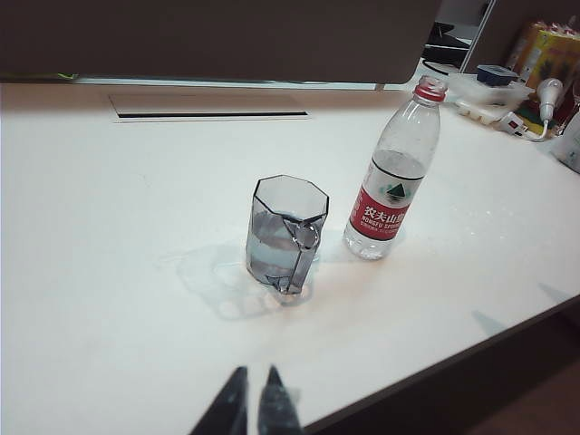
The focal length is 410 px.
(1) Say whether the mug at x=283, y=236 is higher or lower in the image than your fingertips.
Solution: higher
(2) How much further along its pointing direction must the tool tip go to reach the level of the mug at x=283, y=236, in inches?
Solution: 11
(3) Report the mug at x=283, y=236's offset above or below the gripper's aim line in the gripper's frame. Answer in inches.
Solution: down: 5
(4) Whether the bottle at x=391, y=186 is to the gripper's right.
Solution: yes
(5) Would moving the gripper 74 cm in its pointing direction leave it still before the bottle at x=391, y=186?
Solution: no
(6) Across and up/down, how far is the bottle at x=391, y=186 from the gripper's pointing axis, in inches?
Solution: right: 4 / down: 4
